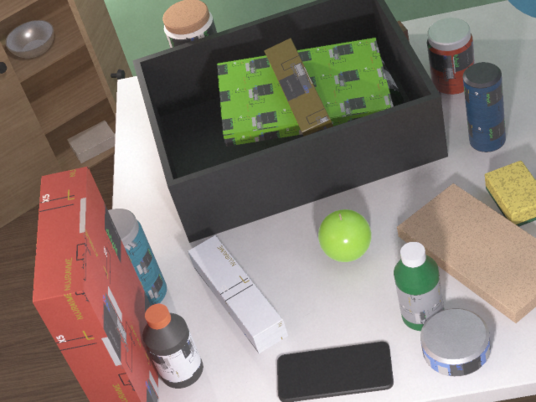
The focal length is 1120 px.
Not the pixel distance, the real one: how far is the spot at (93, 319) from the spot at (431, 236) in meters? A rough figure will do.
0.5 metres.
So how far away from us is the phone at (334, 372) in this picture in meters? A rough figure will do.
1.4 metres.
Where along the depth axis is the spot at (336, 51), counting from the camera in meters? A rough figure will do.
1.7 metres.
Is the can at (484, 106) more distant from the camera than 0.84 metres?
Yes.
How much distance separates the camera from the bottle at (172, 347) in meters? A rough figure will do.
1.4 metres.
Need depth of the box at (298, 88) from the camera. [meters] A rough figure will do.
1.6 metres.
Give me the depth of the spot at (218, 287). [meters] A rough figure will do.
1.5 metres.
